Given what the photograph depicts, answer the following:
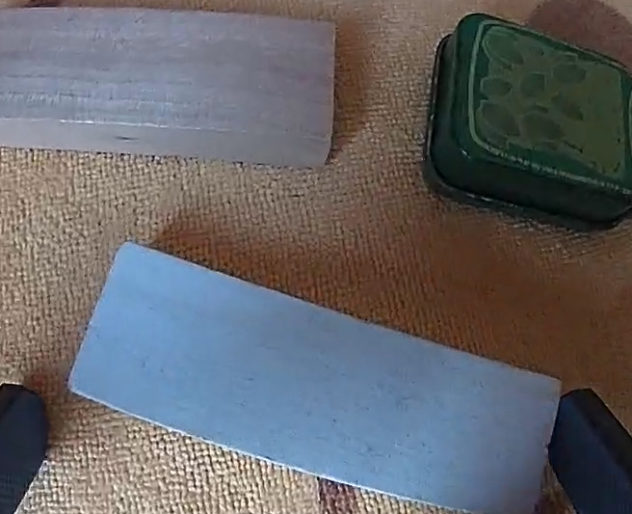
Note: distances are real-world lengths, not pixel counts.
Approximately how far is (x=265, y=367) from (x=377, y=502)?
0.127 feet

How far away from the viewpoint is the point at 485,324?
0.412 ft

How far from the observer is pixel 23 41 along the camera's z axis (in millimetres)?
115

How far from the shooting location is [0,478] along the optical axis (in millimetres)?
88

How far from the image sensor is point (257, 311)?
10.5cm

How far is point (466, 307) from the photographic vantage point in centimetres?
12.6

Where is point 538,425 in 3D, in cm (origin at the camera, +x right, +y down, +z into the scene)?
(4.4, 3.3, 10.8)

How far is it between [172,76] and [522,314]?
0.09 meters

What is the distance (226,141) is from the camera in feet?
0.39

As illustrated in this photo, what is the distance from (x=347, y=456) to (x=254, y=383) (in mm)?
21

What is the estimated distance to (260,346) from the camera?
0.341 feet

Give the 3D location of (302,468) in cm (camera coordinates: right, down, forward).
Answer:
(-0.2, 3.7, 10.0)

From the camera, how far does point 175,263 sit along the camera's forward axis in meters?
0.11

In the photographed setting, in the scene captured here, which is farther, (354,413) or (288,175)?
(288,175)

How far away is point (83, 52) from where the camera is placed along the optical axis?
0.12 m

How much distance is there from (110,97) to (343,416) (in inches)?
3.05

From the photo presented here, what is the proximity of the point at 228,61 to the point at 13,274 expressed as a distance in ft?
0.21

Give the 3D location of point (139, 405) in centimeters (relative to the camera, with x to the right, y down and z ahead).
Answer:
(-3.1, 2.6, 9.9)

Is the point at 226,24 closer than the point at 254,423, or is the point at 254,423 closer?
the point at 254,423

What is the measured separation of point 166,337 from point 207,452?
2.7cm

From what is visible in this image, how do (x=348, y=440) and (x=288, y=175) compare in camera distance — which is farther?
(x=288, y=175)
